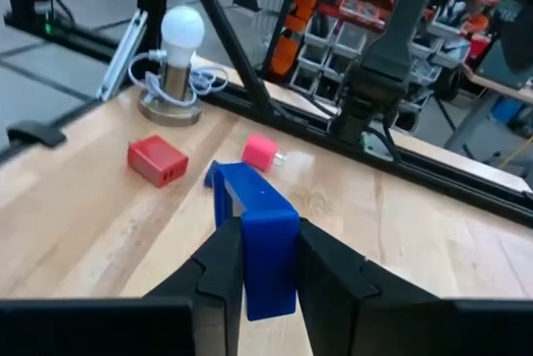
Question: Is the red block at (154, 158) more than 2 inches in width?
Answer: Yes

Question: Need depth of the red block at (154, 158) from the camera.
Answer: 37.1 centimetres

